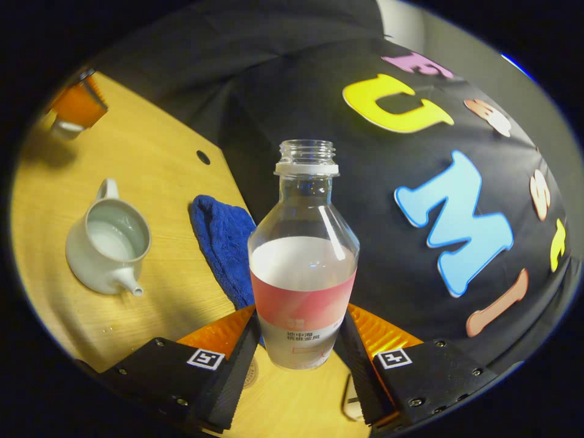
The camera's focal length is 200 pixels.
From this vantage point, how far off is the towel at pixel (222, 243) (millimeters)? 269 mm.
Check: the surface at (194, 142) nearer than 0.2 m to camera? No.
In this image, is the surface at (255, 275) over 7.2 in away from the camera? No.
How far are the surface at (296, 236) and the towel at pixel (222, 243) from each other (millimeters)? 217 mm.
